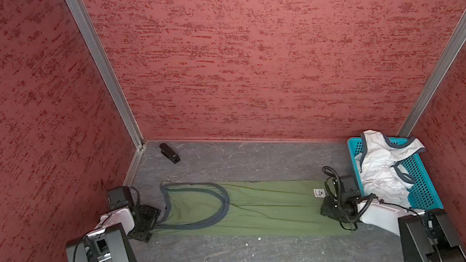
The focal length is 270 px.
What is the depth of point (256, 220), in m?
0.974
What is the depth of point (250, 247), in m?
0.921
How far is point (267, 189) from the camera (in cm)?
107.5
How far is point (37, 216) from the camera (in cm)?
69.6
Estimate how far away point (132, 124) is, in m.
1.171
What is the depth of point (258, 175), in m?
1.119
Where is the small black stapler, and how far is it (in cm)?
(165, 149), 117.1 cm
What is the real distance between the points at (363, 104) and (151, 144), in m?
0.944
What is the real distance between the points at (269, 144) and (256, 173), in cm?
18.2
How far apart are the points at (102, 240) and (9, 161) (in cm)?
33.1
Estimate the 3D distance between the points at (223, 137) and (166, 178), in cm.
32.3
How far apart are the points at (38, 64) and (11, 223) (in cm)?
40.1
